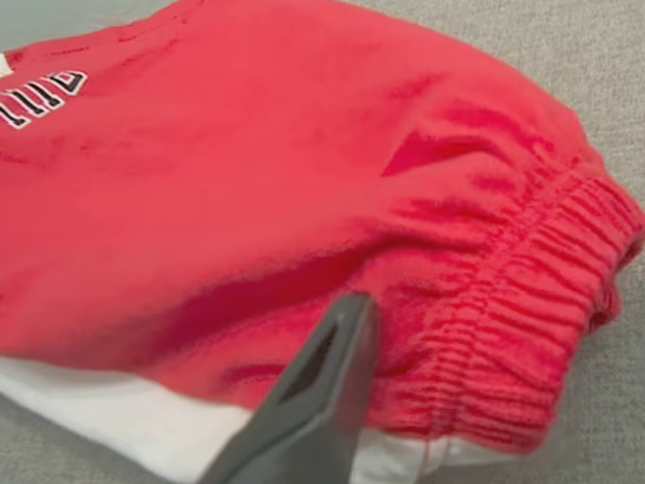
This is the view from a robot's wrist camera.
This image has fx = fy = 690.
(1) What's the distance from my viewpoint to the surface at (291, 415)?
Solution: About 0.086 m.
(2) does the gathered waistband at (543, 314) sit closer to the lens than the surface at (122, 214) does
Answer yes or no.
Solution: Yes.
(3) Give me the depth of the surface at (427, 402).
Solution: About 0.121 m.
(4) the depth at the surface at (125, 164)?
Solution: About 0.225 m.
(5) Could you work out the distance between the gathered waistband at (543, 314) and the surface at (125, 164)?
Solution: About 0.147 m.
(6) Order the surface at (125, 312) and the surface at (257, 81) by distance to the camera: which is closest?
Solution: The surface at (125, 312).
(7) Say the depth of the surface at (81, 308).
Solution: About 0.175 m.
